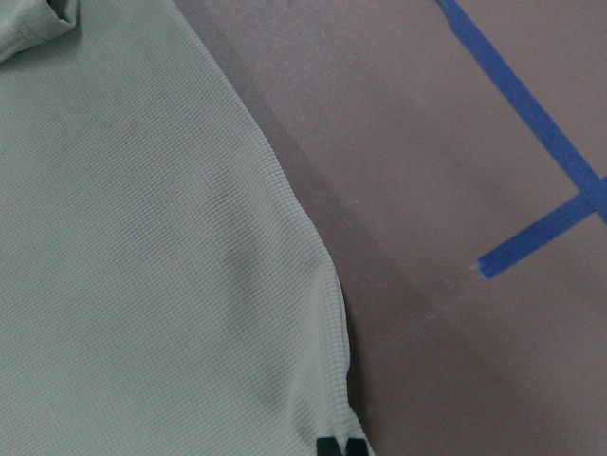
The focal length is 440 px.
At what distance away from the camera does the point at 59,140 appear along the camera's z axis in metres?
0.230

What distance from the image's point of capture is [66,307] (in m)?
0.216

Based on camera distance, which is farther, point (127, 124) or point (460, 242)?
point (127, 124)

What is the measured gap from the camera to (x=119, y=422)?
0.204m

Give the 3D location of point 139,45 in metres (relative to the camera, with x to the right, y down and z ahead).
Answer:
(-0.087, -0.096, 0.231)

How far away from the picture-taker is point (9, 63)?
242mm

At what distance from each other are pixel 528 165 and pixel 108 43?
21.9cm

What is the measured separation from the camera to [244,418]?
0.192m

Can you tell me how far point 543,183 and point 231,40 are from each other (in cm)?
16.4

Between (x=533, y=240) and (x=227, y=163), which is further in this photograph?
(x=227, y=163)

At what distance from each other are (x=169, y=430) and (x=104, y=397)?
3.6cm

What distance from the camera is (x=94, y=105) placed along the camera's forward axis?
0.230 meters

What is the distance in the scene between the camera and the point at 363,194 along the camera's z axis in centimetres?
20.2

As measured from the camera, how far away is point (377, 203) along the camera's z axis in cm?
20.1

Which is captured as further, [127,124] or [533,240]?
[127,124]

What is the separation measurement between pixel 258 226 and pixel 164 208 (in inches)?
1.91

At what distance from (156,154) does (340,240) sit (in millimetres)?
102

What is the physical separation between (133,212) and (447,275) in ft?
0.499

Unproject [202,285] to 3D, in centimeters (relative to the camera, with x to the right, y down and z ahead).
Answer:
(-4.8, 2.8, 20.6)

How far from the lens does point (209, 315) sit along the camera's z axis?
0.203 m

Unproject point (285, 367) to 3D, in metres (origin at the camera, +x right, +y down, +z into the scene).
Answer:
(-0.009, 0.062, 0.192)
